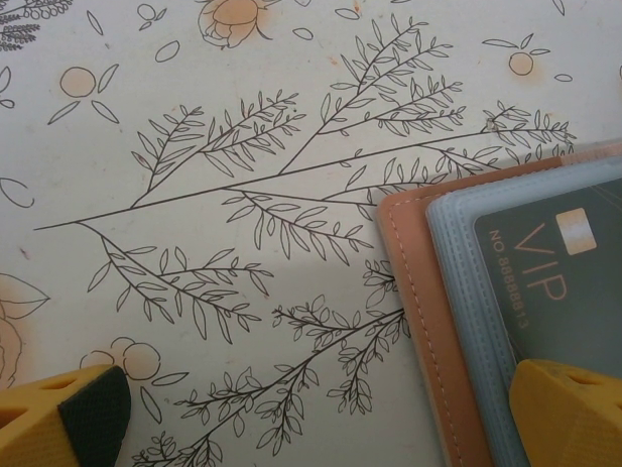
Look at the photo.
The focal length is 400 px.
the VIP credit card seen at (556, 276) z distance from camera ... 3.9 inches
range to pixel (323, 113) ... 4.5 inches
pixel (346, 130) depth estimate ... 4.5 inches
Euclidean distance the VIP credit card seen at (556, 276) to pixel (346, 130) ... 2.7 inches
